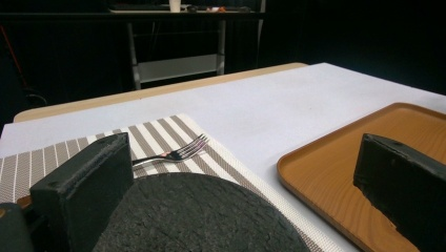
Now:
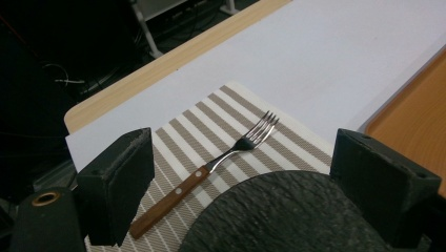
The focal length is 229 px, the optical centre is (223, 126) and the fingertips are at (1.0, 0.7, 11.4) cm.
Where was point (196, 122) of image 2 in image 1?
[136, 134]
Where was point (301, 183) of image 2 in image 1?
[200, 180]
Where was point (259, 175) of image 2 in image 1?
[168, 172]
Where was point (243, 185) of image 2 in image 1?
[150, 176]
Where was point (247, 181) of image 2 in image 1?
[155, 174]
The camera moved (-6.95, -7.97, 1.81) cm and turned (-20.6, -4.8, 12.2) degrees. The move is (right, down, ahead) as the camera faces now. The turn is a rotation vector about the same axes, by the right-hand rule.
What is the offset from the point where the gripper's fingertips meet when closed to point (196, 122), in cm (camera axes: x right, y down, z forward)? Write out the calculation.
In image 1: (136, 134)
Lens distortion: small
Corrected for the turn = (136, 134) rotated by (20.6, 4.8, -12.2) degrees = (149, 68)
Shift in y = 68 - 122 = -54 px
Pixels from centre = 68 - 126 = -58 px
Depth = (focal length × move down - pixels from centre × move ahead) / shift = (229 × (-7.97) - (-58) × 1.81) / (-54) = (-1825.13 - (-104.98)) / (-54) = -1720.15 / (-54) = 31.9 cm
Right of the camera = (x - centre x) × depth / focal length = (196 - 223) × 31.9 / 229 = -3.8 cm
Down from the camera = (y - centre y) × depth / focal length = (122 - 126) × 31.9 / 229 = -0.6 cm
Offset = (right, down, depth) - fingertips = (-3.8, -0.6, 31.9) - (1.0, 0.7, 11.4) = (-4.8, -1.3, 20.5) cm
Between the fingers? no
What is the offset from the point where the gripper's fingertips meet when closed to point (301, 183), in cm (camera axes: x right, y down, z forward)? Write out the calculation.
In image 1: (200, 180)
Lens distortion: small
Corrected for the turn = (200, 180) rotated by (20.6, 4.8, -12.2) degrees = (223, 99)
Shift in y = 99 - 183 = -84 px
Pixels from centre = 99 - 126 = -27 px
Depth = (focal length × move down - pixels from centre × move ahead) / shift = (229 × (-7.97) - (-27) × 1.81) / (-84) = (-1825.13 - (-48.87)) / (-84) = -1776.26 / (-84) = 21.1 cm
Right of the camera = (x - centre x) × depth / focal length = (301 - 223) × 21.1 / 229 = 7.2 cm
Down from the camera = (y - centre y) × depth / focal length = (183 - 126) × 21.1 / 229 = 5.3 cm
Offset = (right, down, depth) - fingertips = (7.2, 5.3, 21.1) - (1.0, 0.7, 11.4) = (6.2, 4.6, 9.7) cm
Between the fingers? no
